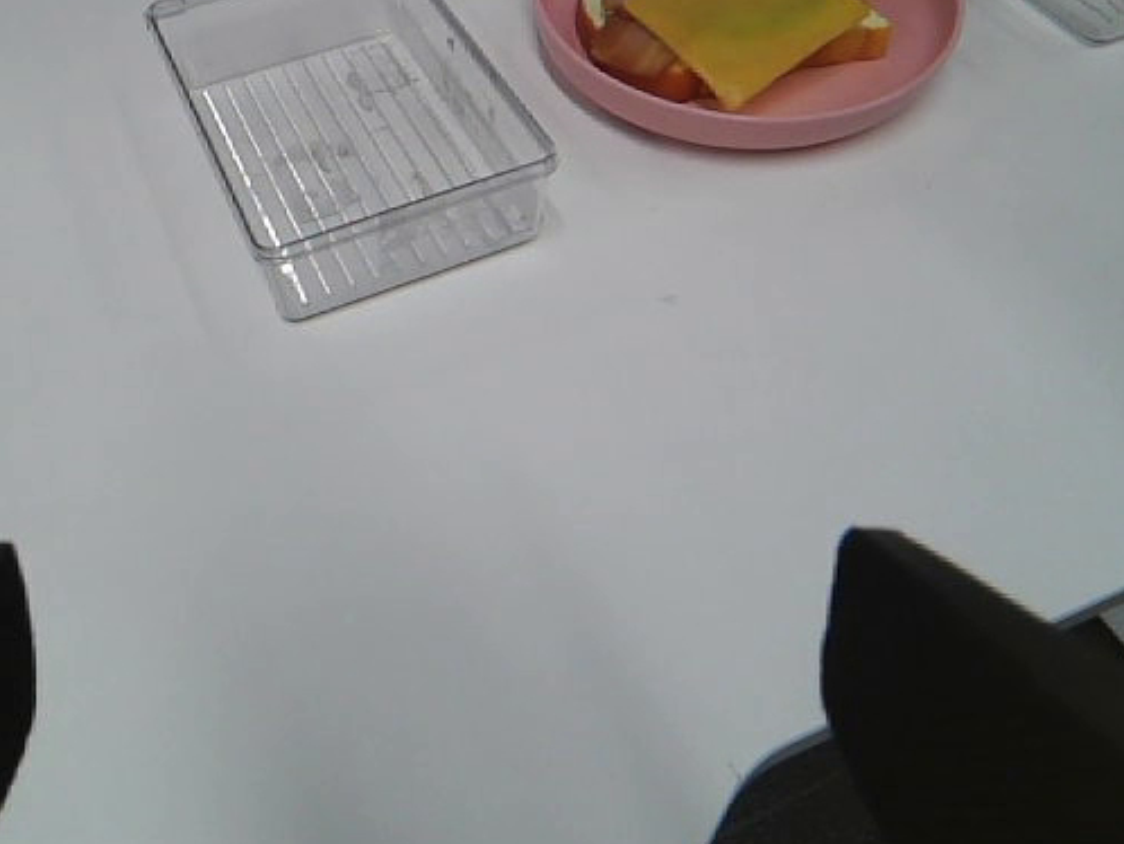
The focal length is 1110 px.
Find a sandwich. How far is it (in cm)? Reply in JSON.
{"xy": [739, 12], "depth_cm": 54.4}
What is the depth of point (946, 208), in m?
0.497
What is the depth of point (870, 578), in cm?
11.0
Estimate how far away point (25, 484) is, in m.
0.426
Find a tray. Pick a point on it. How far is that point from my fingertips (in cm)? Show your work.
Where the fingertips would meet: pixel (423, 613), depth ~ 12.1 cm
Tray: pixel (350, 125), depth ~ 55.4 cm
Forward = object depth - fingertip depth = 55.4 - 12.1 = 43.3 cm
Right of the fingertips ~ -3.7 cm
Down from the fingertips ~ -12.9 cm
Straight-line distance = sqrt(forward**2 + right**2 + down**2) = sqrt(43.3**2 + (-3.7)**2 + (-12.9)**2) = 45.3 cm
